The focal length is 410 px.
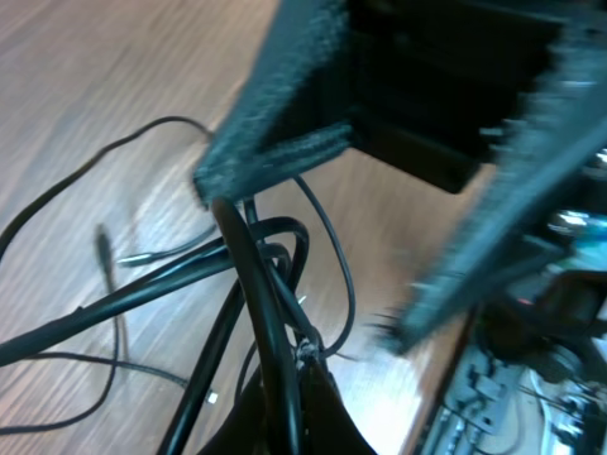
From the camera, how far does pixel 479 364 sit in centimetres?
43.3

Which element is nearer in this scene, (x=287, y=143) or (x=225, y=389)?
(x=287, y=143)

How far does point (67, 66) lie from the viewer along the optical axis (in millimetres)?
421

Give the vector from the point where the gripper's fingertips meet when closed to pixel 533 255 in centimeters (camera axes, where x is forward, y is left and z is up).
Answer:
(1.4, -6.3, 2.6)

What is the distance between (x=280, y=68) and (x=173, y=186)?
1.089 ft

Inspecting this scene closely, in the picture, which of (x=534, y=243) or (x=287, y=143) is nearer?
(x=534, y=243)

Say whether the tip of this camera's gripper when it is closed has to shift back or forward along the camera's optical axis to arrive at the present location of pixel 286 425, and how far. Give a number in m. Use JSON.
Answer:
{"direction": "back", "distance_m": 0.031}

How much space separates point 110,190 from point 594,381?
0.463m

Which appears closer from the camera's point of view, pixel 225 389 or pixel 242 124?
pixel 242 124

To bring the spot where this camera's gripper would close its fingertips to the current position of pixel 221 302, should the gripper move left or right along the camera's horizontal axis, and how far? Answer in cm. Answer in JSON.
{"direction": "left", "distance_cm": 7.9}

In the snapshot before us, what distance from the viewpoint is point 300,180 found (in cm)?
46.1

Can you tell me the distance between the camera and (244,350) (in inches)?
15.99

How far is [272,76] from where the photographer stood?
0.382 feet

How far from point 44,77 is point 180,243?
221 millimetres

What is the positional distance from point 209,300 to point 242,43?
0.977 ft

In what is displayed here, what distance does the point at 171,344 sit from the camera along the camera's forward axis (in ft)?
1.279

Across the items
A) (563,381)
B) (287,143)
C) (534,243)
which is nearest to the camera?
(534,243)

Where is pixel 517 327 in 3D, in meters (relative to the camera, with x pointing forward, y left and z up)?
(0.396, -0.205, -0.096)

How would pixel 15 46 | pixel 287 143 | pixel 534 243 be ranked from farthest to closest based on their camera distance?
pixel 15 46 > pixel 287 143 > pixel 534 243

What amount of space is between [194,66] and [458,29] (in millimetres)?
400

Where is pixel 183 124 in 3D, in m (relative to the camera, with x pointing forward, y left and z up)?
(0.440, 0.129, 0.111)

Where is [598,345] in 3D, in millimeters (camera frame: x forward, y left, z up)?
(307, -219, -88)

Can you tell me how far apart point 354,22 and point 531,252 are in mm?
87

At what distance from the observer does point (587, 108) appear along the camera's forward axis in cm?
8.4

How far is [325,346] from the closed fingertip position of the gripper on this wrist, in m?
0.345

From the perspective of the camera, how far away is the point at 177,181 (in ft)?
1.395

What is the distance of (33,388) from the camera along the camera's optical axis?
0.353 metres
